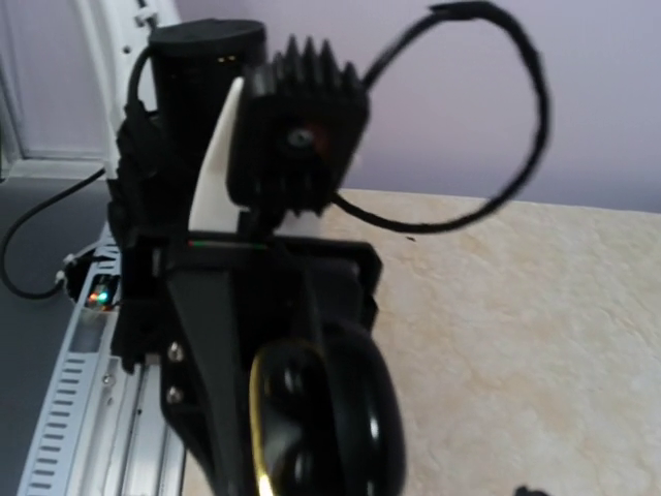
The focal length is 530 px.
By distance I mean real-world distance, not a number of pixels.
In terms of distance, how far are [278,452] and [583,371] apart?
1.572 feet

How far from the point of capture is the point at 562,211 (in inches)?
27.29

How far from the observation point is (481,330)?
1.733 feet

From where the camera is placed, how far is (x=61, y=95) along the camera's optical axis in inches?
24.16

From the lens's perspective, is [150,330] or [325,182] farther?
[150,330]

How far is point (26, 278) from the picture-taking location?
0.51m

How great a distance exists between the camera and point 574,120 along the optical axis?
0.67 m

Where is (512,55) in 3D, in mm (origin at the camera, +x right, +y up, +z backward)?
(230, 237, -605)

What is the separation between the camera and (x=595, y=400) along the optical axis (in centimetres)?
47.7

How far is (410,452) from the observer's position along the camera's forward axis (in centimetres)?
42.6

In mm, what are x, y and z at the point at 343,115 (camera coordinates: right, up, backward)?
(5, 36, -139)

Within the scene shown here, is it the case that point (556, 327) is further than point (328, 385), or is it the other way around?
point (556, 327)

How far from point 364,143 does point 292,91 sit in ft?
1.88

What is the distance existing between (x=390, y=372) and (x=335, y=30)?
0.38 m

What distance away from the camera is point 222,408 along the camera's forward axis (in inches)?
5.57

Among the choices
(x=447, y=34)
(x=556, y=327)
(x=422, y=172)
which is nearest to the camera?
(x=556, y=327)

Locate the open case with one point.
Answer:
(331,414)

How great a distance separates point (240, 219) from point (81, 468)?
0.31m
